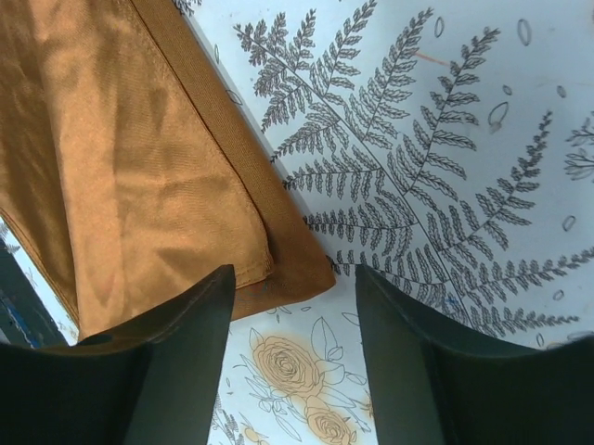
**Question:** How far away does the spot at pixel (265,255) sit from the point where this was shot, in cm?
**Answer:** Its depth is about 16.5cm.

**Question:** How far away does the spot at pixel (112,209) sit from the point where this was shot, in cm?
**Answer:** Its depth is about 21.2cm.

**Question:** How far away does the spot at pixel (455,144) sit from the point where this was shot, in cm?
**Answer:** Its depth is about 11.8cm.

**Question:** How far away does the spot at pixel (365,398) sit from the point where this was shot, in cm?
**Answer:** Its depth is about 17.9cm.

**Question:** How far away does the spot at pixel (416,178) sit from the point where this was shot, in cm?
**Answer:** Its depth is about 12.8cm.

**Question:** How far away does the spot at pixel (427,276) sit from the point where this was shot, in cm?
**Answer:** Its depth is about 14.0cm.

